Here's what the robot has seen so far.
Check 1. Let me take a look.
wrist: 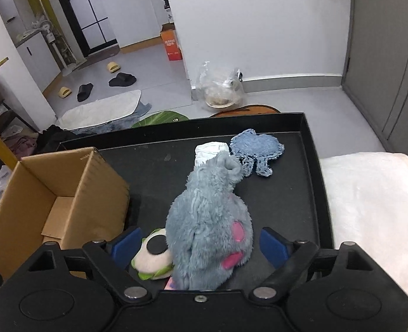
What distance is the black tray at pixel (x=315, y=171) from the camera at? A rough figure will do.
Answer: 0.23 m.
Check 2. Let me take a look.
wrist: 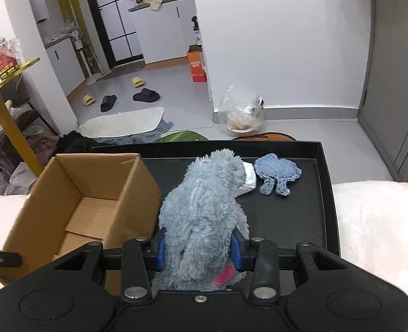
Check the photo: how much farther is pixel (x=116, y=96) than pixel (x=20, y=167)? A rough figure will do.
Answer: 0.96 m.
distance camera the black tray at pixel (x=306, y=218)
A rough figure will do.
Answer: 0.25 m.
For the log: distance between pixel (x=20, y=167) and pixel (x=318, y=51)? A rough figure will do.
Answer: 1.72 m.
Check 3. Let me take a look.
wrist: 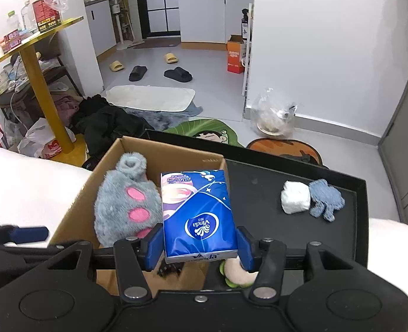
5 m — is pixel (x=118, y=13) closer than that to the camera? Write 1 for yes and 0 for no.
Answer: 1
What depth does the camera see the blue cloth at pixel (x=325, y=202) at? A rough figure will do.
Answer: 0.30 m.
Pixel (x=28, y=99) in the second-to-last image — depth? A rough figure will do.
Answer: 1.05 m.
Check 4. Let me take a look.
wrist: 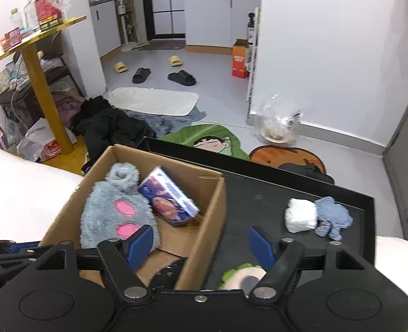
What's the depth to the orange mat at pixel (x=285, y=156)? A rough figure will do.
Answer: 1.06 m.
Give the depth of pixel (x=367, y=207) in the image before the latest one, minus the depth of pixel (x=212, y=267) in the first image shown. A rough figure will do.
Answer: 0.11 m.
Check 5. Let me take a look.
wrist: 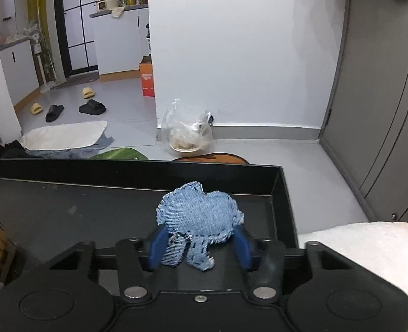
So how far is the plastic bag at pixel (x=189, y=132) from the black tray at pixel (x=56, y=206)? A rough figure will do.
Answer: 0.79 m.
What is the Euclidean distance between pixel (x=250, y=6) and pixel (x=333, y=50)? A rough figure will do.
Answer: 0.47 m.
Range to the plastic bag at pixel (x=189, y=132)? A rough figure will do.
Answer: 0.94 m.
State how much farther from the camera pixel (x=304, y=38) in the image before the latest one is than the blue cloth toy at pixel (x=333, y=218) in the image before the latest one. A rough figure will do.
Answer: 0.54 m.
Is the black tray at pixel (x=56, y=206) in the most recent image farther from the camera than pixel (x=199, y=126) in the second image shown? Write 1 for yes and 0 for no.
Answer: 0
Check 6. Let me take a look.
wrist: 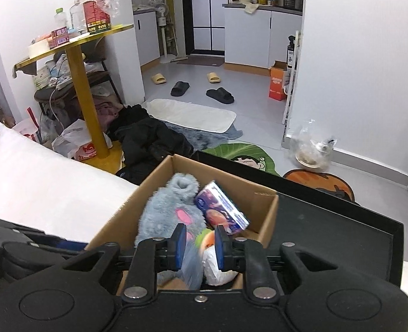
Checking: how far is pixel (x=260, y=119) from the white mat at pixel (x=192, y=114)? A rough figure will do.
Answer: 0.47 m.
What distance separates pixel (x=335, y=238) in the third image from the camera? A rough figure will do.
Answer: 0.28 m.
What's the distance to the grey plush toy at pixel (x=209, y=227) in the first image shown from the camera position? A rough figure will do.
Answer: 0.16 m.
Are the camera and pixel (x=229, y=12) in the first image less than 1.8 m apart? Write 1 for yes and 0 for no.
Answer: 1
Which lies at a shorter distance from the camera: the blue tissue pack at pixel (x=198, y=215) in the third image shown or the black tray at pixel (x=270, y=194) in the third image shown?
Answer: The blue tissue pack.
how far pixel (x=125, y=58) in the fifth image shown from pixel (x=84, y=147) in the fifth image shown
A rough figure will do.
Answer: 1.28 m.
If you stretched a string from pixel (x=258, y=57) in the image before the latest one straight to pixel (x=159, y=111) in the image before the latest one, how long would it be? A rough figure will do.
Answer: 0.53 m.
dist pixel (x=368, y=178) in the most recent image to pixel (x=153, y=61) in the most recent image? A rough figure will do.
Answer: 2.58 m.
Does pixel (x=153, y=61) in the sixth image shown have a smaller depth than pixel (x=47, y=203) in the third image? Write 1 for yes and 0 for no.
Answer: 0
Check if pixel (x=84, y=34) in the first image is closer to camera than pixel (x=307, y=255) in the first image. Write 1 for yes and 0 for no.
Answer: 0
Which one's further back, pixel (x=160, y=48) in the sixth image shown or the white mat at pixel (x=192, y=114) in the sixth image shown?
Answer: Pixel (x=160, y=48) in the sixth image shown.
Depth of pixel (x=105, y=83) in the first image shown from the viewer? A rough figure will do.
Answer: 1.64 m.
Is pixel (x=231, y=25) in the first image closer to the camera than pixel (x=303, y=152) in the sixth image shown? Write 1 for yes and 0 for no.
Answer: 1
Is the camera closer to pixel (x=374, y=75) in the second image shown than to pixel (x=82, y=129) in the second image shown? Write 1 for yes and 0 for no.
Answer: 1
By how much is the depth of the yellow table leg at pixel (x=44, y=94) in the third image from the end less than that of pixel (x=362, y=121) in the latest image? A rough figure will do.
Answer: 0.14 m.
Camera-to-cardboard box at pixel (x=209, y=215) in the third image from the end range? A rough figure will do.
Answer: 0.20 m.
